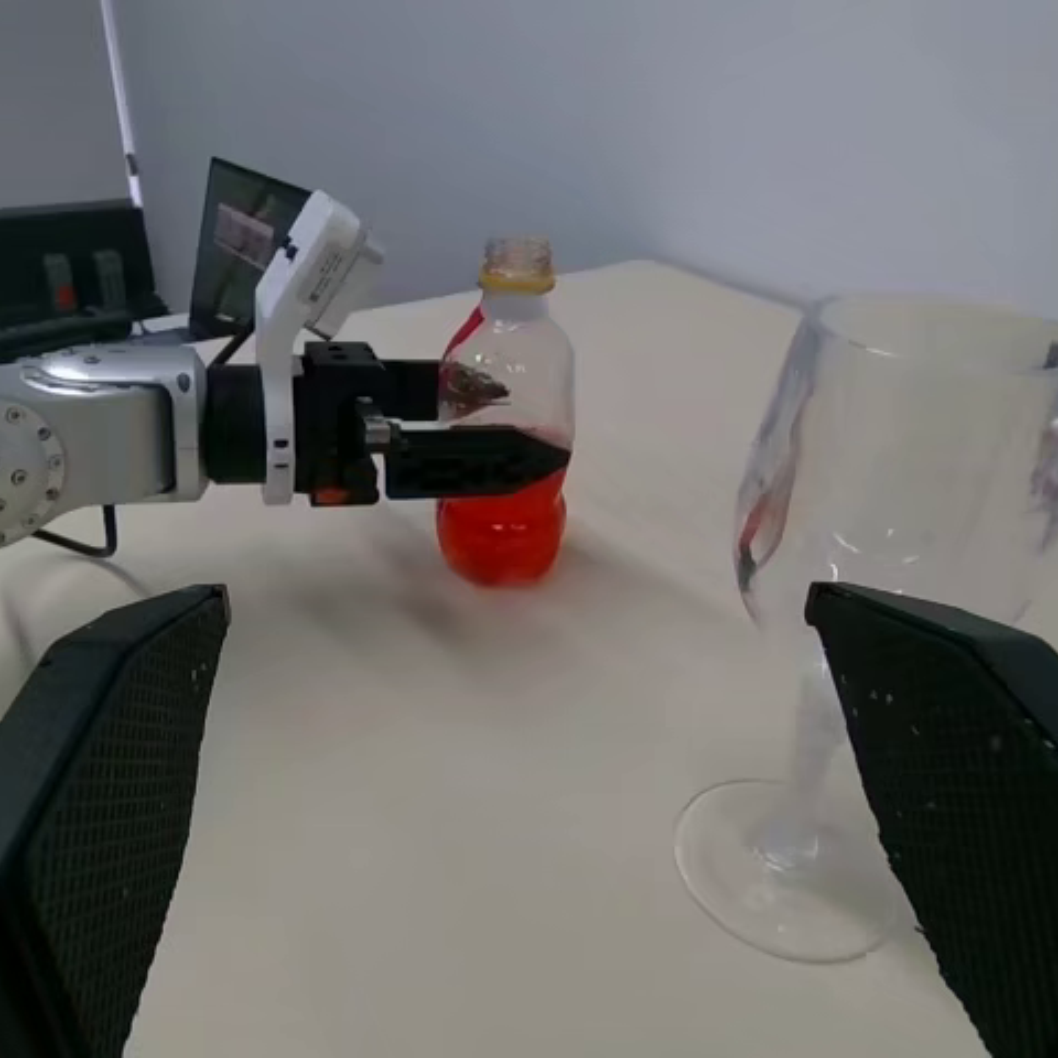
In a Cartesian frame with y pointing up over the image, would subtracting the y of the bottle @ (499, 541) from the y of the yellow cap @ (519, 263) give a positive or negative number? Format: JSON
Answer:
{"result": "positive"}
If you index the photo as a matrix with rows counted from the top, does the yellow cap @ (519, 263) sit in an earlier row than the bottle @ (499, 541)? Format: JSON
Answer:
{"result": "yes"}
